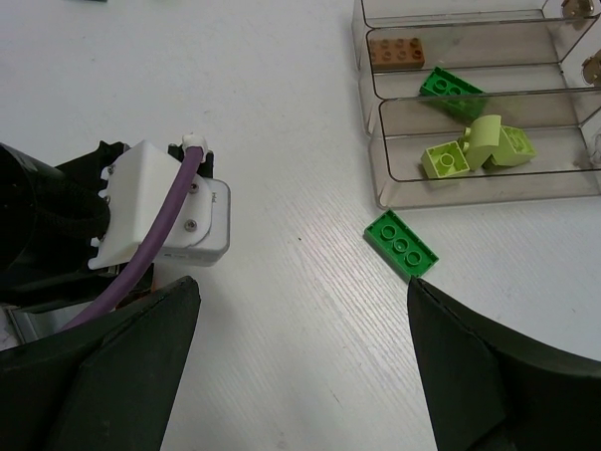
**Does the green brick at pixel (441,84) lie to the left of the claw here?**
No.

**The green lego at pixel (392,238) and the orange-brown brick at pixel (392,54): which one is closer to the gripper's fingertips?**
The green lego.

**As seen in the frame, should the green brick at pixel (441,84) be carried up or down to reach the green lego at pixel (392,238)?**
Down.

